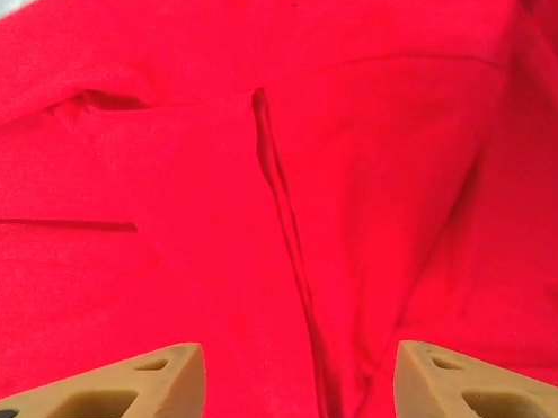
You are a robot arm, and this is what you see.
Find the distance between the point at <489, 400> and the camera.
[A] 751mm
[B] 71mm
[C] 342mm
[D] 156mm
[B]
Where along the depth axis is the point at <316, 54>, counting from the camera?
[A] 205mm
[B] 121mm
[A]
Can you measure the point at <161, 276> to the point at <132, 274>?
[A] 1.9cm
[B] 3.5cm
[A]
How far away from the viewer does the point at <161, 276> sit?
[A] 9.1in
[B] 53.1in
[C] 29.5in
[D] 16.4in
[A]
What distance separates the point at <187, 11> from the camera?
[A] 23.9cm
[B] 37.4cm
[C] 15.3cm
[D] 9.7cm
[A]
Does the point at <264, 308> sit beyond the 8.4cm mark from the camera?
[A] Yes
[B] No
[A]
